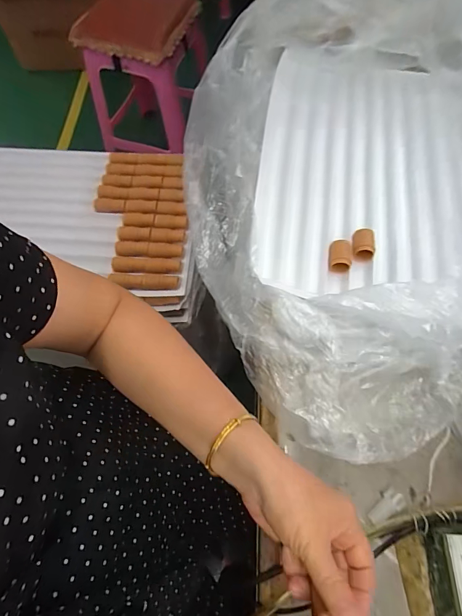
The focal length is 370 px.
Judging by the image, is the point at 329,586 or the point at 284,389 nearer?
the point at 329,586

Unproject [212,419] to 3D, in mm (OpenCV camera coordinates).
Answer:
(-15, 91, 302)

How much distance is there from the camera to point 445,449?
380 millimetres

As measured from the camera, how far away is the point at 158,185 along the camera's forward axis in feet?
2.26

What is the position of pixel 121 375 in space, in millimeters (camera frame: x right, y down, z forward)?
(-100, 61, 335)

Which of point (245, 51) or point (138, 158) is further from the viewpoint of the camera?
point (138, 158)

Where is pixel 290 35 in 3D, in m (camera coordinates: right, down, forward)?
(0.086, -0.393, 0.531)

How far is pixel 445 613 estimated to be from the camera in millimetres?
304

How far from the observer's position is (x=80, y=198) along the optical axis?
0.69 m

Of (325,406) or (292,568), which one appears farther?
(325,406)

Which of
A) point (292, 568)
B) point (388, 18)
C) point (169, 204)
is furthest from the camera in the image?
point (169, 204)

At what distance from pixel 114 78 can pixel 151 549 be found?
4.981ft

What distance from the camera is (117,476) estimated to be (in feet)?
1.04

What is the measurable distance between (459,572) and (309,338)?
0.22 meters

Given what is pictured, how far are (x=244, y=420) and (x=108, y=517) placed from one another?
0.427 feet

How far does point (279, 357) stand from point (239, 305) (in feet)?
0.22

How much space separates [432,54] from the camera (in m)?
0.56

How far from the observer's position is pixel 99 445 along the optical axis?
1.064 ft

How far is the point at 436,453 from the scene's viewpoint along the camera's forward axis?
14.88 inches

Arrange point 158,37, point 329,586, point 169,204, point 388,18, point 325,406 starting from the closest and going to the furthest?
point 329,586, point 325,406, point 388,18, point 169,204, point 158,37

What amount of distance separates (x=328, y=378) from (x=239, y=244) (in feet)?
0.59

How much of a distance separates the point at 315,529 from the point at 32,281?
0.26 m

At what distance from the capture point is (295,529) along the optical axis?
25.8 cm
